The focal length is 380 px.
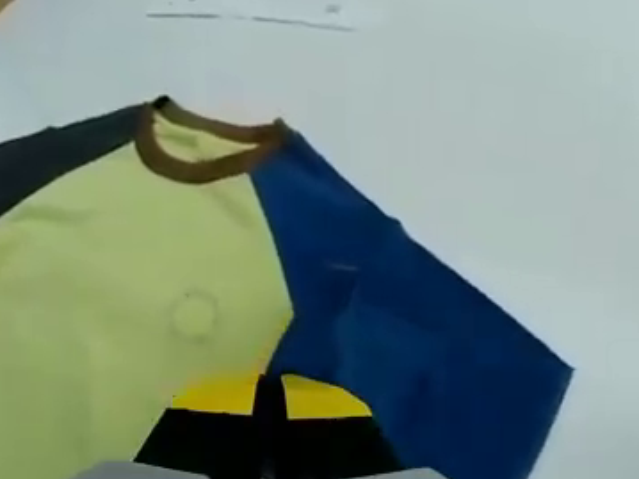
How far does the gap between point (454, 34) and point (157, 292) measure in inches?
13.27

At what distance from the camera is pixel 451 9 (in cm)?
32.7

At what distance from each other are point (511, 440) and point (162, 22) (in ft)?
1.710

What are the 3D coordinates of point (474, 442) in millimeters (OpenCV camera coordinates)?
(84, 106, 164)

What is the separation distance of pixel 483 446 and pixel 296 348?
0.115 m

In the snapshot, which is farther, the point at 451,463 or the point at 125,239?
the point at 125,239

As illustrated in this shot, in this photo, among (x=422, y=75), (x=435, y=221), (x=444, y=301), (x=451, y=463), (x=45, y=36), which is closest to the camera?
(x=451, y=463)

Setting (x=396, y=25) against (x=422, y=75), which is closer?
(x=422, y=75)

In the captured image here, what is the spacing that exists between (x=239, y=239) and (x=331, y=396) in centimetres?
14.4

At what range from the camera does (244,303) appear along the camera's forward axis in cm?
20.5

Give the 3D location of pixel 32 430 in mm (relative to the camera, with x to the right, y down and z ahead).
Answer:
(-181, 137, 173)

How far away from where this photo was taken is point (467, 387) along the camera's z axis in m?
0.178

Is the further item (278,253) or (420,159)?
(420,159)

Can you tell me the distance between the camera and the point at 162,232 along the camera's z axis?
23.3 cm

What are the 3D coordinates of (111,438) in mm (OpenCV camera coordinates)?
(-114, 122, 173)

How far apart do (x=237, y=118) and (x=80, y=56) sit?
0.964ft

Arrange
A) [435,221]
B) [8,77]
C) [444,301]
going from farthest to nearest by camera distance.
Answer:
[8,77] > [435,221] > [444,301]

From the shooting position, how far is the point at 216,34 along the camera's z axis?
0.344m

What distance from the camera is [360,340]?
19.0cm

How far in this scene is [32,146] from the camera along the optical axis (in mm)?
296

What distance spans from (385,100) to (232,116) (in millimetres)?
122

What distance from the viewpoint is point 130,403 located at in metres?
0.184

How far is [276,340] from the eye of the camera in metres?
0.195
